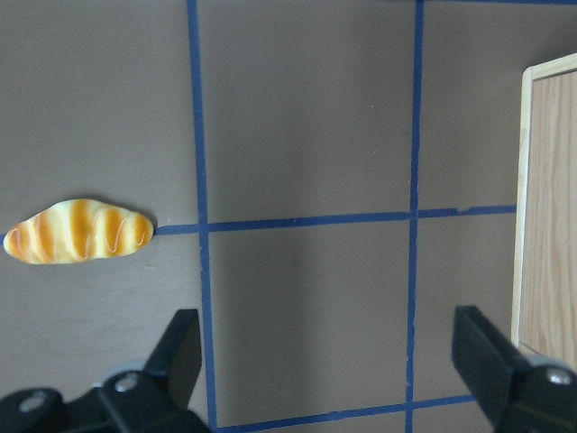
Compute the depth of point (110,271) in camera coordinates. I need it in metres. -> That's 0.435 m.
Compute the depth of point (400,316) in camera coordinates. I need it in metres. -> That's 0.492 m.
Compute the depth of point (211,218) in camera coordinates. I need it in metres. -> That's 0.443 m.
Compute the depth of point (176,343) in camera coordinates. I need it in metres. -> That's 0.118 m.
Compute the depth of point (389,280) in camera coordinates. I need it in metres. -> That's 0.483 m.
Compute the depth of point (407,64) in camera coordinates. I need it in metres. -> That's 0.451 m.
